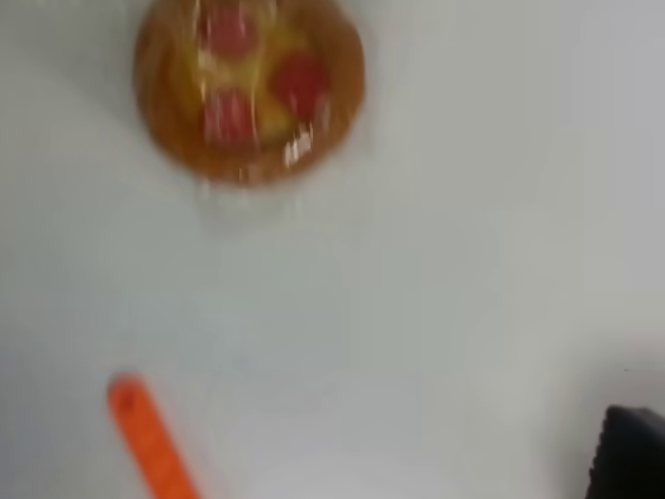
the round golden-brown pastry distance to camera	24.4 cm
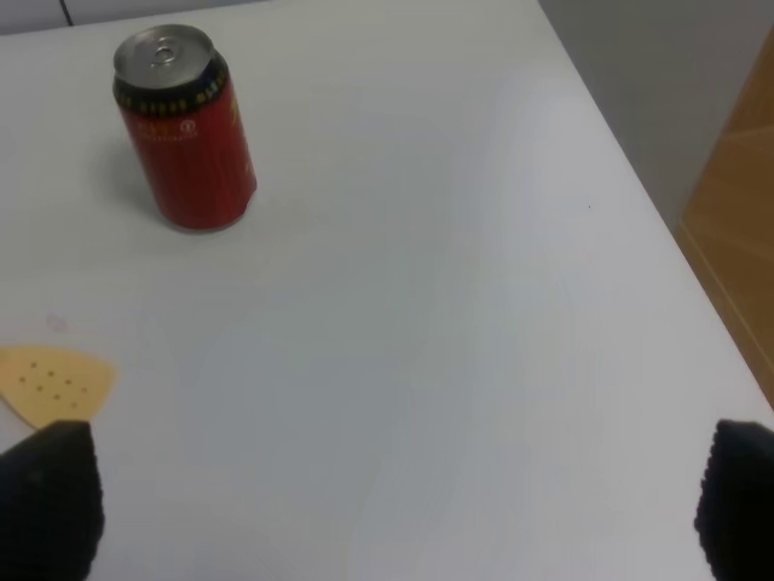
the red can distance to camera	39.7 cm
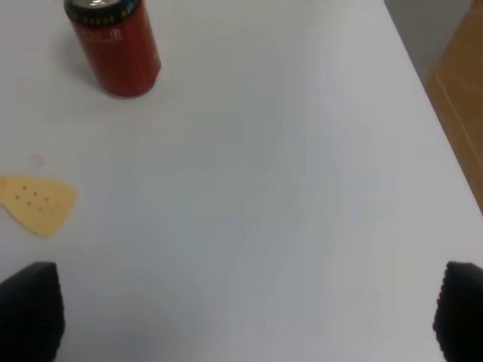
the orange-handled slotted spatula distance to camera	40.8 cm
